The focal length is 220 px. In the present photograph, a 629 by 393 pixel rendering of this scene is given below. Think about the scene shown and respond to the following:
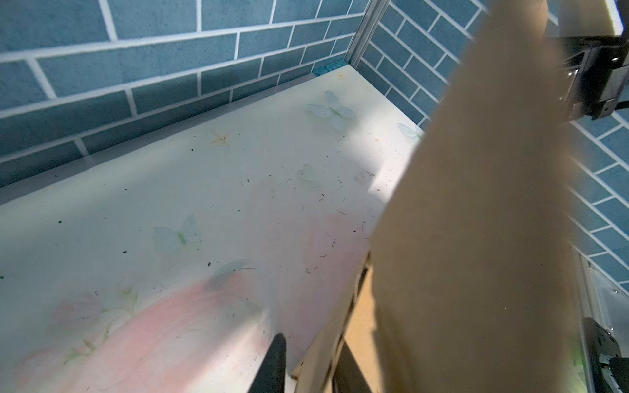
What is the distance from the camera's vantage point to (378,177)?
1.365 feet

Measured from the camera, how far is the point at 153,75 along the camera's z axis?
0.26 metres

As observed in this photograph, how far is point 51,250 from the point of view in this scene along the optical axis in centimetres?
19.5

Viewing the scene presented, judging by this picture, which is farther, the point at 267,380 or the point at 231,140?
the point at 231,140

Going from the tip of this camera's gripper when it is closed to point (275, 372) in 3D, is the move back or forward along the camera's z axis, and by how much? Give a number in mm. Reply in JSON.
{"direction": "back", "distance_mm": 23}

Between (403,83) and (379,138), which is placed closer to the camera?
(379,138)

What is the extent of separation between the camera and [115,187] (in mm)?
238

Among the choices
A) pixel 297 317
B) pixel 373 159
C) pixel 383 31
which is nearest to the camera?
pixel 297 317

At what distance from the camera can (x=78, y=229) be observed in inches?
8.25

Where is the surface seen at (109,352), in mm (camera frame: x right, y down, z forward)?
(-160, 105, 180)

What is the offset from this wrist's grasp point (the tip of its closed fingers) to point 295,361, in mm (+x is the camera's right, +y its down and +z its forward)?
(-10, 88, 131)

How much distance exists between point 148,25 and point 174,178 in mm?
144

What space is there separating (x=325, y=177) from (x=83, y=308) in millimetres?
312

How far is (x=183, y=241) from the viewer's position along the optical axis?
23.9cm

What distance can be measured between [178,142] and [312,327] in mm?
276

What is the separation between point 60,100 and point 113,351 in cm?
22.1

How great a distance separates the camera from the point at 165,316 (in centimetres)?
20.4

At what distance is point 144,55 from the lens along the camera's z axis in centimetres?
23.7

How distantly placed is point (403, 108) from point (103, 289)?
733 mm

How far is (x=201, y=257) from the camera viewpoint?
0.24 metres

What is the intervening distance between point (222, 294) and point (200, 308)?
0.02 metres

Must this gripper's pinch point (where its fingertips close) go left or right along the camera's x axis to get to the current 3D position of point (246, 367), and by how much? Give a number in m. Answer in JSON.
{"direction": "left", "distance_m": 0.055}

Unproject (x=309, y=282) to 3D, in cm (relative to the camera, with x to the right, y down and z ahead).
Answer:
(0.4, 7.7, 26.9)

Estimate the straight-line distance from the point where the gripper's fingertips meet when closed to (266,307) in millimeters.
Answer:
156

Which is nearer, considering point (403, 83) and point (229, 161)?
point (229, 161)

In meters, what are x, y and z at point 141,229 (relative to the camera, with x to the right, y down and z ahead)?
(-0.171, 0.014, 0.229)

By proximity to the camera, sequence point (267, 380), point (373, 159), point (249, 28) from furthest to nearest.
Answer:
point (373, 159), point (249, 28), point (267, 380)
